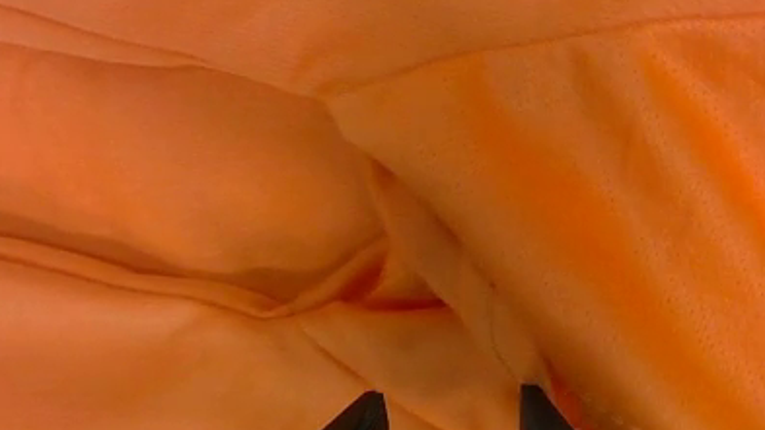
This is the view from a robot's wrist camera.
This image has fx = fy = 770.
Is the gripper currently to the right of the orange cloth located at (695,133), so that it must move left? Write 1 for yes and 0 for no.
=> 0
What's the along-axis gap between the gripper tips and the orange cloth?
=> Roughly 4.0 centimeters.
